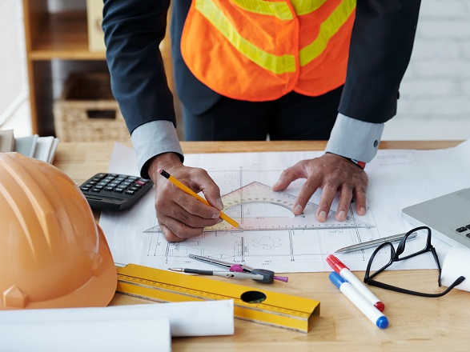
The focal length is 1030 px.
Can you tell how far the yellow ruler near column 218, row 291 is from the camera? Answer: Looks like 1232 mm.
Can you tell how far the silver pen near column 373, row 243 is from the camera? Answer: Looks like 1350 mm.
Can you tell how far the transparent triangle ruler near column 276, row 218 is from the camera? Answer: Looks like 1428 mm.
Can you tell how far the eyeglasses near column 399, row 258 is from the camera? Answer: Looks like 1324 mm.
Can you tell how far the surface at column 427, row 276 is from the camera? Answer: Looks like 1297 mm.
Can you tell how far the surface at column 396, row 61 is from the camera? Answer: Looks like 1553 mm.
